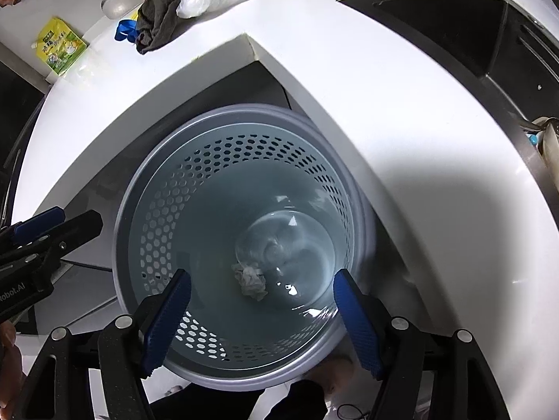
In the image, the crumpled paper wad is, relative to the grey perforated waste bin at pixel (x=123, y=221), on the right.
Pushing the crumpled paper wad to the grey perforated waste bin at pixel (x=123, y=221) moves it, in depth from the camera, closer
